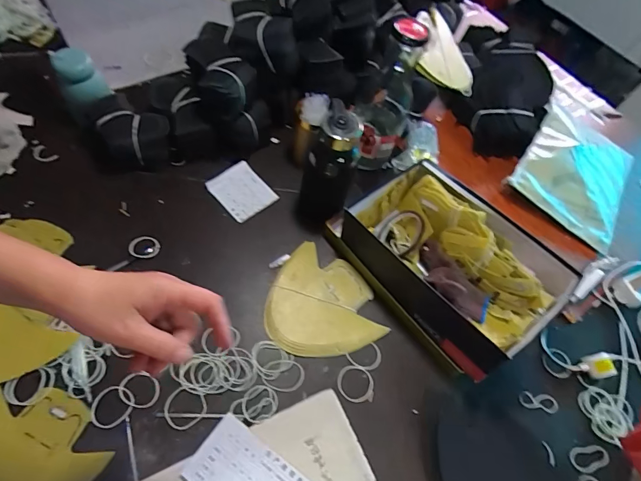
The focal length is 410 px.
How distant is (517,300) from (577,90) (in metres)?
0.748

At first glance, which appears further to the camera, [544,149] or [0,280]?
[544,149]

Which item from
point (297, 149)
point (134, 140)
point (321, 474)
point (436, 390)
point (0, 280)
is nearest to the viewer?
point (0, 280)

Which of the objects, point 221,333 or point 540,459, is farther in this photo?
point 540,459

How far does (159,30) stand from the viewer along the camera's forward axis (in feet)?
3.283

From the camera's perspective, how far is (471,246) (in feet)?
2.153

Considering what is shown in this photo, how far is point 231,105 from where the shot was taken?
72.7 centimetres

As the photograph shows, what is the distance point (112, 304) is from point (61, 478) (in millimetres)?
366

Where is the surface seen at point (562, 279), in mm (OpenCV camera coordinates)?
(383, 61, 643)

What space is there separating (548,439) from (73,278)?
686mm

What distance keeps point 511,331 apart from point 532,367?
4.56 inches

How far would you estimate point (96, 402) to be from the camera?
1.877 ft

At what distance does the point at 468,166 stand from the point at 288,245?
445 millimetres

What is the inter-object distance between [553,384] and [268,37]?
2.487 feet

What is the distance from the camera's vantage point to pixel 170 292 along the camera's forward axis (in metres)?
0.343

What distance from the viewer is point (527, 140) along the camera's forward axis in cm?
90.4

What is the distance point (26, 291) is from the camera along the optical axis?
0.324m

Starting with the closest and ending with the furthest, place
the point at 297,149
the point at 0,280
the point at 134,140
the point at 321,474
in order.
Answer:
the point at 0,280 → the point at 321,474 → the point at 134,140 → the point at 297,149

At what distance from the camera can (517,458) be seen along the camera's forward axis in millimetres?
607

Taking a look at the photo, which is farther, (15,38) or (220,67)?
(15,38)

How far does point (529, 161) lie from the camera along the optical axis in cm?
84.3

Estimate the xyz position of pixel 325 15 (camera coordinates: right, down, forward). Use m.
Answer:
(0.009, -0.409, 0.738)

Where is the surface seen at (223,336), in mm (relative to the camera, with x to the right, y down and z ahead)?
(-88, 87, 370)
